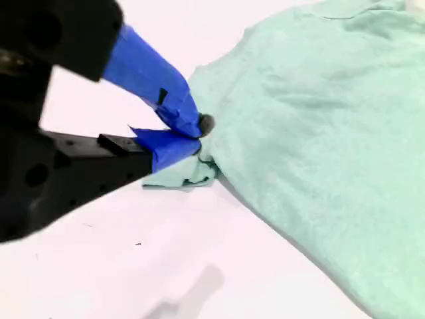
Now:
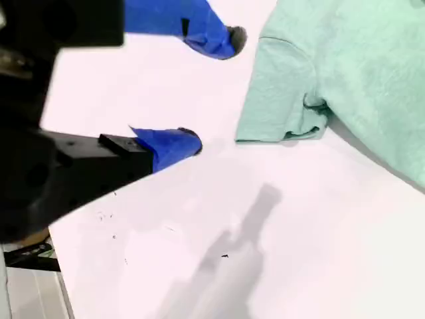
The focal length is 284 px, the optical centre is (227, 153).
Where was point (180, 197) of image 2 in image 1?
[105, 206]
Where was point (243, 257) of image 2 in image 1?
[151, 250]
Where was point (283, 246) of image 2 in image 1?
[184, 237]
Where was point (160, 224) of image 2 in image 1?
[80, 230]
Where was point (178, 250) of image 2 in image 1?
[92, 251]
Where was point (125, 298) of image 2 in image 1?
[27, 300]
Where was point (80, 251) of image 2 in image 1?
out of view
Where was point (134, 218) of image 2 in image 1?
[54, 226]
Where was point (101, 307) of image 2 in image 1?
out of view
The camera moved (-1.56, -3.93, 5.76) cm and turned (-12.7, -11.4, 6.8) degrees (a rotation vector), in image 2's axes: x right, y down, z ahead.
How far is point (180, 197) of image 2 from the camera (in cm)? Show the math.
Same point in image 1: (105, 206)
Lens distortion: small
Without the rotation = (105, 206) rotated by (12.7, 11.4, -6.8) degrees = (172, 151)
Shift in y = 151 - 197 = -46 px
Pixels from centre = 151 - 153 = -2 px
Depth = (focal length · move down - pixels from centre · move ahead) / shift = (284 · (-3.93) - (-2) · 5.76) / (-46) = (-1116.12 - (-11.52)) / (-46) = -1104.6 / (-46) = 24.0 cm
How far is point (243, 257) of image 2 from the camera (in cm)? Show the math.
Same point in image 1: (151, 250)
Lens distortion: too large to triangulate
Depth by eye ≈ 18.5 cm
